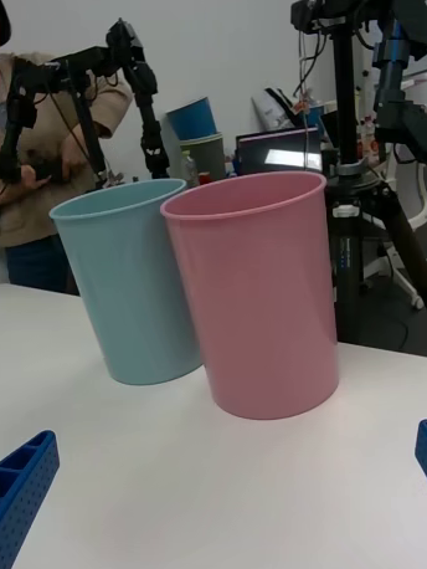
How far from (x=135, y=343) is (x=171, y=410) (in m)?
0.09

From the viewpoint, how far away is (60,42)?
6.055 ft

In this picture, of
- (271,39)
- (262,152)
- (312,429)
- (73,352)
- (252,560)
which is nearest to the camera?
(252,560)

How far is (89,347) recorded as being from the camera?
2.371ft

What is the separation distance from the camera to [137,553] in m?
0.37

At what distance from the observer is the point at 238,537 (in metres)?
0.36

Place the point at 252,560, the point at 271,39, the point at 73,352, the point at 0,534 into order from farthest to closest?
the point at 271,39
the point at 73,352
the point at 252,560
the point at 0,534

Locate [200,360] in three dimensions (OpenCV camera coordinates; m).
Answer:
(-0.016, 0.096, 0.610)

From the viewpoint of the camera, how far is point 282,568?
0.33m

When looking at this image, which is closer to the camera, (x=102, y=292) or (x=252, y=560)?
(x=252, y=560)

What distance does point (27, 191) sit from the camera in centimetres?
138.3

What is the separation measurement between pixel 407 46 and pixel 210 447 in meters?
0.62

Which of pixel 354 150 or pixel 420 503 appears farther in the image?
pixel 354 150

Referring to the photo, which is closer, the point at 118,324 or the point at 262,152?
the point at 118,324

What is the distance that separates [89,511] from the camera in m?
0.42

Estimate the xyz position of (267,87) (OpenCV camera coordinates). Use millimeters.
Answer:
(293, -1065, 2665)

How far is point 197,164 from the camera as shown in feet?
6.08

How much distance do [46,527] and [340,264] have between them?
0.56 meters

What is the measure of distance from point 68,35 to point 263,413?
1.84 metres

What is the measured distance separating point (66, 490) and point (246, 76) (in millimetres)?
2536

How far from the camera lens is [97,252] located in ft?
1.74

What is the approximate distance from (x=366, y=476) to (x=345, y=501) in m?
0.03

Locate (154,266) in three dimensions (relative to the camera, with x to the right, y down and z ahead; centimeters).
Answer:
(-6.5, -2.0, 54.6)
